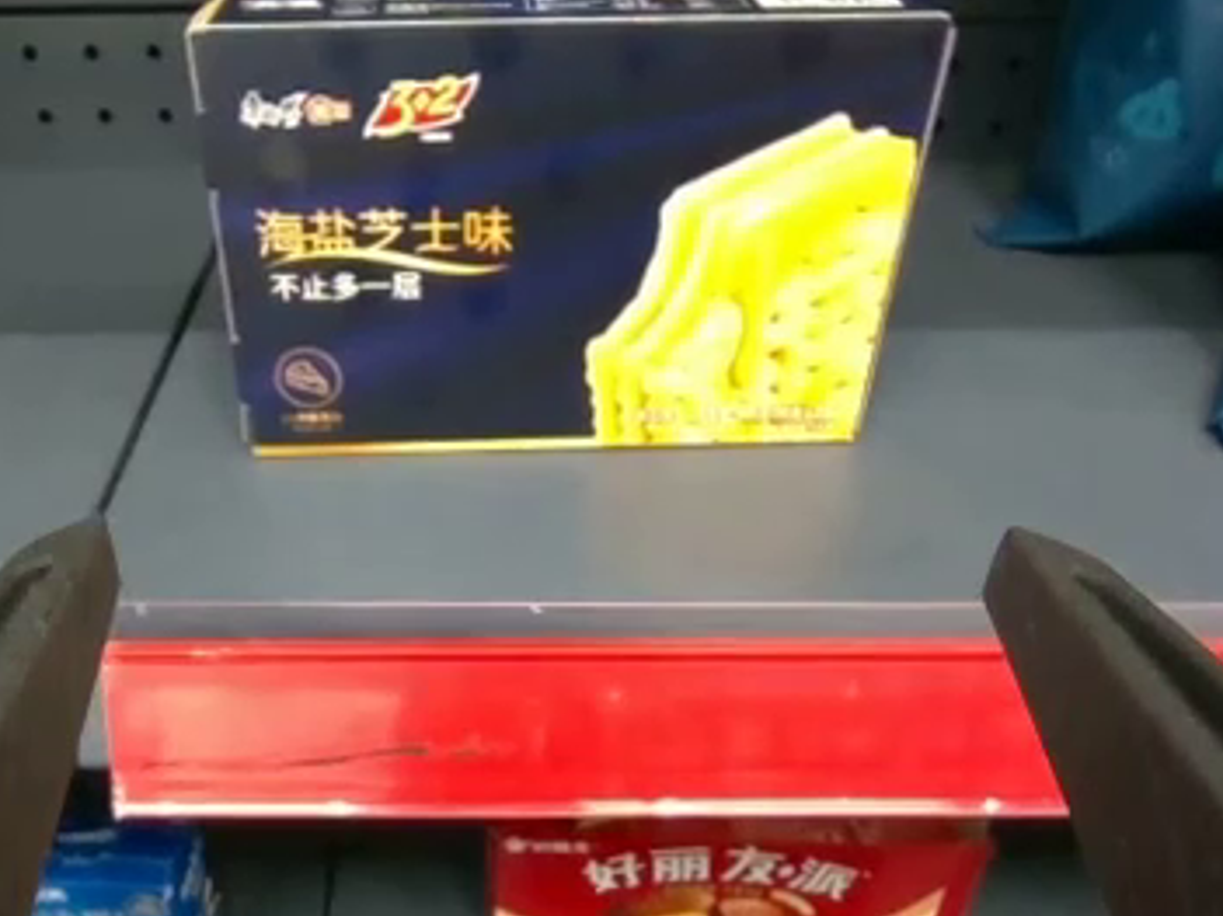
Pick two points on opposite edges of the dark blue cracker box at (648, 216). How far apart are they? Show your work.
Physical size: about 16.5 cm
Opposite edges: (217, 224), (907, 212)
Size in the image = sqrt((907 - 217)^2 + (224 - 212)^2) = 690 px
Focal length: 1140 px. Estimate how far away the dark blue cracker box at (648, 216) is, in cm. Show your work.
Distance from the camera = focal length * physical size / size in the image = 1140 * 16.5 / 690 = 27.3 cm
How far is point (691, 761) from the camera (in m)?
0.267
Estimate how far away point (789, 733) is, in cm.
26.5
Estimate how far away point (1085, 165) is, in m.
0.393
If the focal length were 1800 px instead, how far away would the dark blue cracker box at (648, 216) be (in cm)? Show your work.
Distance from the camera = focal length * physical size / size in the image = 1800 * 16.5 / 690 = 43.0 cm
